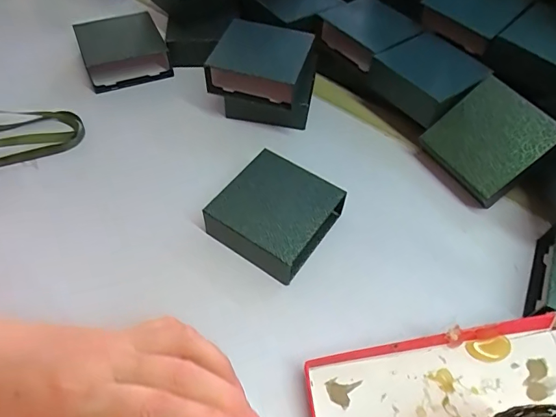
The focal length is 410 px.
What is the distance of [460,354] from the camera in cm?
30.9

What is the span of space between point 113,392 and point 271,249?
15.7 cm

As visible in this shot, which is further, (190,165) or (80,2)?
(80,2)

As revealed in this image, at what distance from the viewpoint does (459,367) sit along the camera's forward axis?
30.5 cm

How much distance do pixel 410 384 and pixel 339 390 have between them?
0.171ft

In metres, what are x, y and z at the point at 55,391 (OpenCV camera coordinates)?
(-0.103, 0.085, 0.193)

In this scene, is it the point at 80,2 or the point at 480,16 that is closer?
the point at 480,16

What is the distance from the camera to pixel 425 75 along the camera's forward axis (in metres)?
0.42

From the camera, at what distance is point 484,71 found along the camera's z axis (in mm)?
426

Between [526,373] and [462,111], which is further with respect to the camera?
[462,111]

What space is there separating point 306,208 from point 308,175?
3.9cm

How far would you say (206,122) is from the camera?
17.80 inches

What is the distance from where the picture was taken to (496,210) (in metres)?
0.41

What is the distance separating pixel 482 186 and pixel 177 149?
30.9 centimetres

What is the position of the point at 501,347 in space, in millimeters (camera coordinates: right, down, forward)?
(166, 103, 309)

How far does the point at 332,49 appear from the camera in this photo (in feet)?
1.66

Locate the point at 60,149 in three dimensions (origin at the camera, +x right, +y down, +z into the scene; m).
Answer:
(-0.216, -0.059, 0.413)

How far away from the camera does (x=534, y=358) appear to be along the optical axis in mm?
306

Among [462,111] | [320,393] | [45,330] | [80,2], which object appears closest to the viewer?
[45,330]

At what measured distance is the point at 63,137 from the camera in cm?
40.2

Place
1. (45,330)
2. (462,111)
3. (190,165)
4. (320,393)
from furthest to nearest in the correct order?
(190,165), (462,111), (320,393), (45,330)

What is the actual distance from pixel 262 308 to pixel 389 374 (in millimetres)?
111

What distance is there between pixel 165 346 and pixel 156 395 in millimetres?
31
